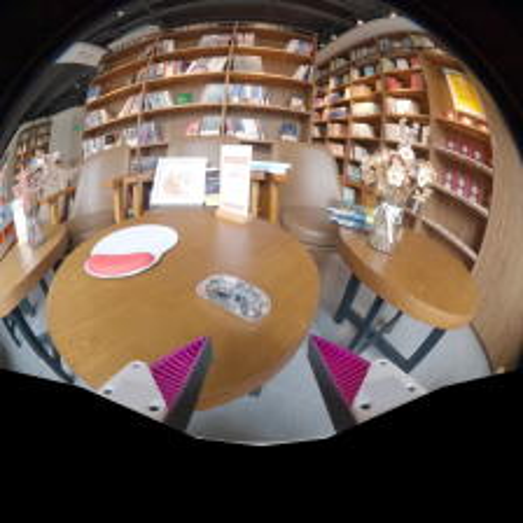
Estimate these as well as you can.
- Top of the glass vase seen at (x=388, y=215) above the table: 14.2 cm
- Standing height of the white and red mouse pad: 2.1 cm
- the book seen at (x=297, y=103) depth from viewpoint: 166.6 cm
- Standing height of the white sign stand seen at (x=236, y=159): 20.6 cm
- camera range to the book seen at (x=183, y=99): 152.2 cm
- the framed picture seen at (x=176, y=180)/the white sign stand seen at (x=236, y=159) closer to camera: the white sign stand
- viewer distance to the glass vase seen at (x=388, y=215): 46.0 cm
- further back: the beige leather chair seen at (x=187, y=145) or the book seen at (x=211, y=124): the book
